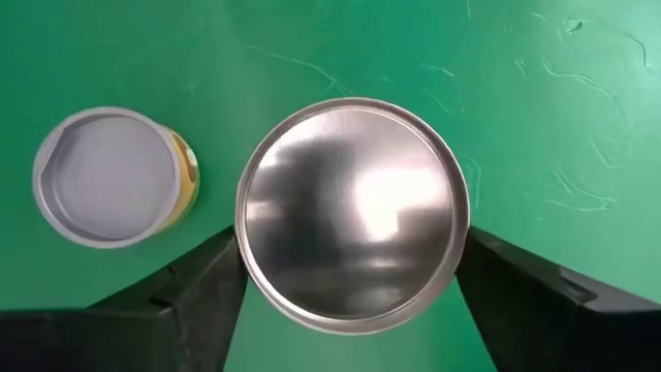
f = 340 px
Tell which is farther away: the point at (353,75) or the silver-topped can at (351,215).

The point at (353,75)

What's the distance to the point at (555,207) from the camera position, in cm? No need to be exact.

21 cm

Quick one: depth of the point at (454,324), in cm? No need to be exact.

21 cm

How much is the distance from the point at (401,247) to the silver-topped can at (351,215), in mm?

18 mm

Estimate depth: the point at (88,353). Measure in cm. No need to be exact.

4 cm

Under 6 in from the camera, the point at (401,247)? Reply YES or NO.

YES

